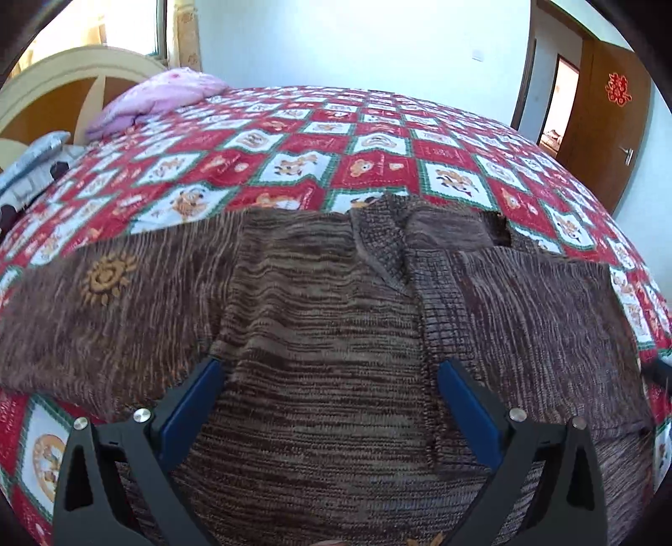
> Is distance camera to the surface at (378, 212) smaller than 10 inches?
yes
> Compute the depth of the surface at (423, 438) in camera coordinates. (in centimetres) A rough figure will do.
It's 9 centimetres away.
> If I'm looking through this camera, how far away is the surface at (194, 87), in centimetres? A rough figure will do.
It's about 72 centimetres away.
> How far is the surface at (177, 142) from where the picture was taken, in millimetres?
About 351 millimetres.
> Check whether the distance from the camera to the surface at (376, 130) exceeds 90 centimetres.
no
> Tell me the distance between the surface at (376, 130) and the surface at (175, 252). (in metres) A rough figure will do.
approx 0.37 metres
